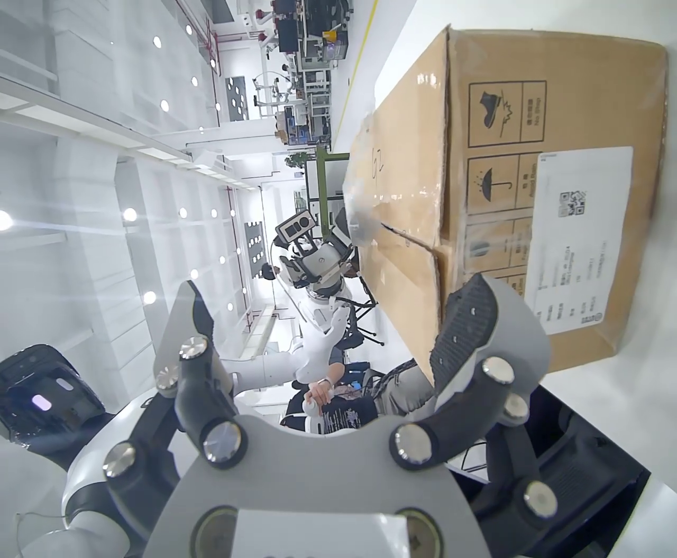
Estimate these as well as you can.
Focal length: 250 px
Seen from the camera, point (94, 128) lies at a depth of 364.9 cm.
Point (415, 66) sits 15.5 cm from the camera.
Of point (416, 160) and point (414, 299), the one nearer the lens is point (416, 160).
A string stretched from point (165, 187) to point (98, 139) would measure 154.2 cm.
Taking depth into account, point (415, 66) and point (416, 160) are 5.8 cm apart.
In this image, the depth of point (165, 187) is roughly 554.2 cm.
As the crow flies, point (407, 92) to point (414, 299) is 16.3 cm.
